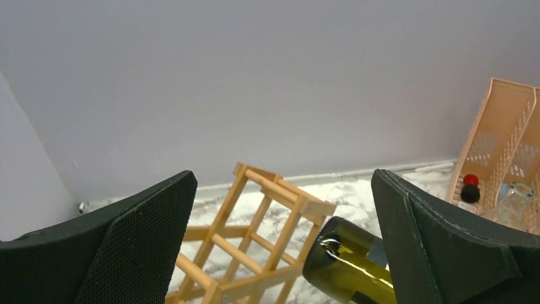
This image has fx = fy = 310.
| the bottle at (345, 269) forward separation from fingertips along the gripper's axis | 0.008 m |
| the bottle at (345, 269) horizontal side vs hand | Right |
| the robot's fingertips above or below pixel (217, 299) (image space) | Above |
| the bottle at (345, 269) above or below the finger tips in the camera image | Below |
